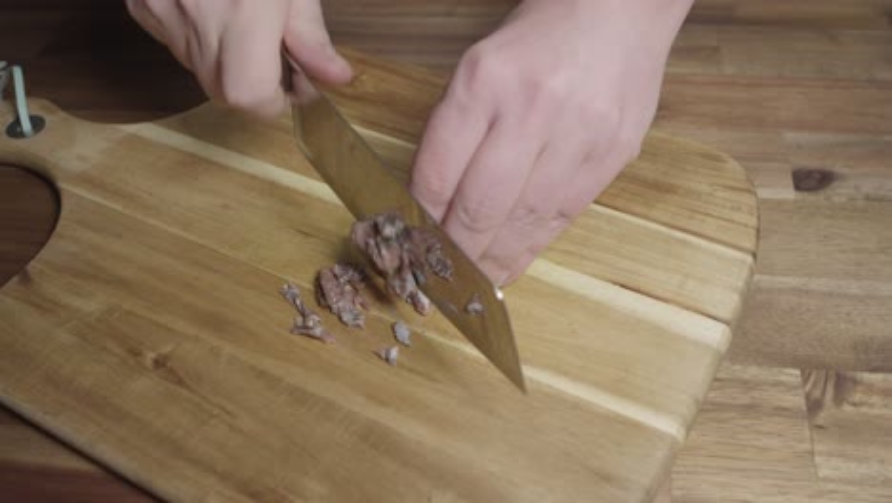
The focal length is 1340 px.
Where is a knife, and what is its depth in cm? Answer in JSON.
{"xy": [395, 197], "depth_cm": 60.2}
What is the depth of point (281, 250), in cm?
65.7
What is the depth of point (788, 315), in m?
0.667
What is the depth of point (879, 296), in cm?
67.1
